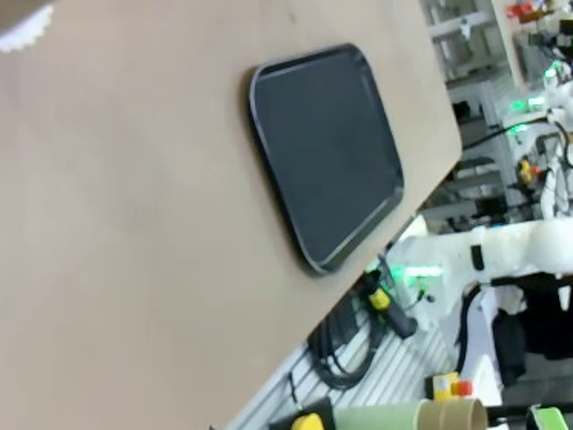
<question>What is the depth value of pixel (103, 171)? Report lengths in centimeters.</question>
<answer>about 44.2 centimeters</answer>
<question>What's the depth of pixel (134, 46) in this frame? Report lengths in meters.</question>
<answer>about 0.487 meters</answer>
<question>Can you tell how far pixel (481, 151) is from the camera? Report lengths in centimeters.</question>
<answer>about 253.1 centimeters</answer>
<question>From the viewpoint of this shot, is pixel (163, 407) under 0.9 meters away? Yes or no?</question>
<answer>yes</answer>
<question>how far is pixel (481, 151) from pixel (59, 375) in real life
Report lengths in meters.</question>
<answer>about 2.451 meters</answer>
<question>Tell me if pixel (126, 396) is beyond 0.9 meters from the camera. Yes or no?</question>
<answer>no</answer>
